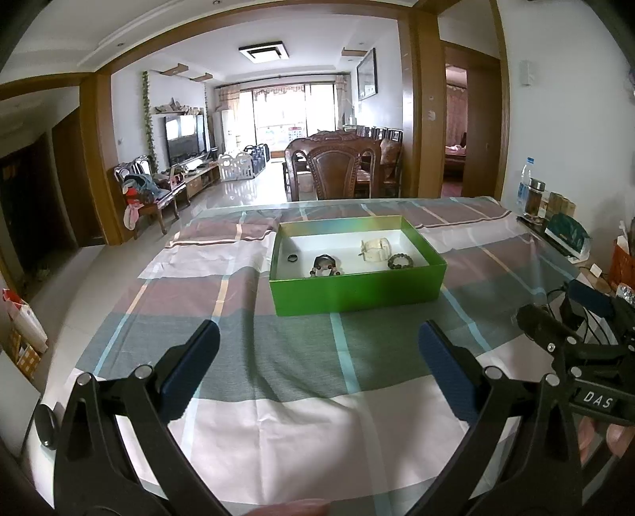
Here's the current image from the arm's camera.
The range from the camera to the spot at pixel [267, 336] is 338 millimetres.
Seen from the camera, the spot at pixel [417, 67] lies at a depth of 1661 millimetres.
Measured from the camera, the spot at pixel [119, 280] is 1778 millimetres away.
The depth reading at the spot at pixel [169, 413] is 58 millimetres.
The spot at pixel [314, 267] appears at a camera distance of 445 millimetres.
